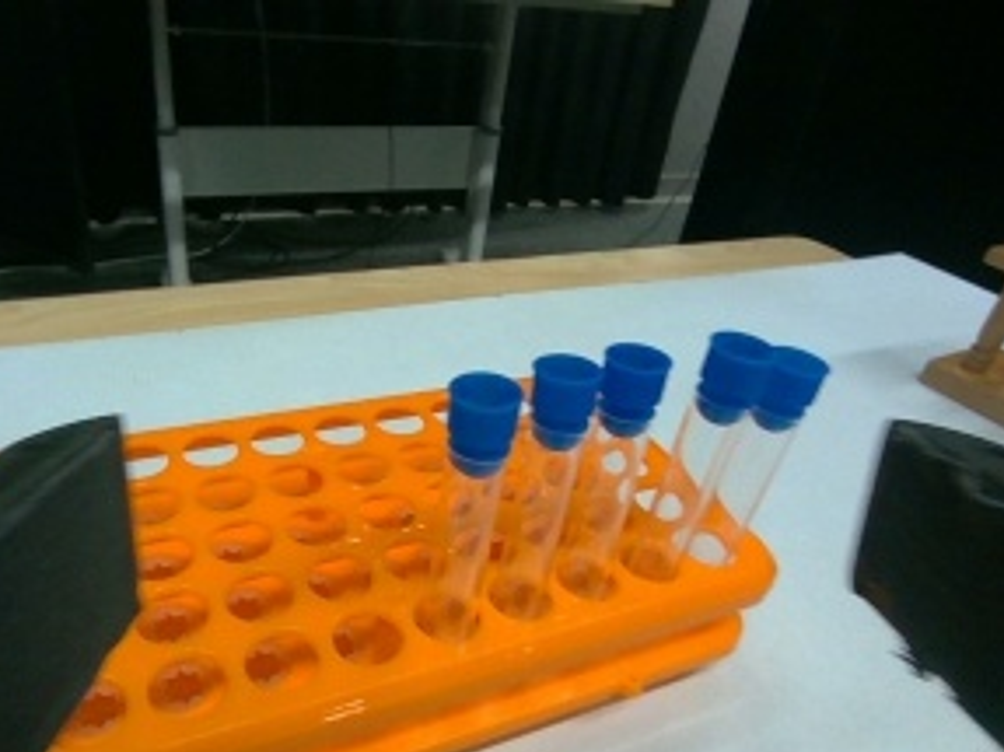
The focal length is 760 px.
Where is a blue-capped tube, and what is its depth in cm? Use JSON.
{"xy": [564, 376], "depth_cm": 18.2}
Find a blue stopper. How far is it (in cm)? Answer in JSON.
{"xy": [481, 393], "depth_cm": 17.6}
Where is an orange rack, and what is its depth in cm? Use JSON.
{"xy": [278, 694], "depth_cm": 18.1}
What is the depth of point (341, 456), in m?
0.257
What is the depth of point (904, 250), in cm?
120.5
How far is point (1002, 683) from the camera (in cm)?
6.6
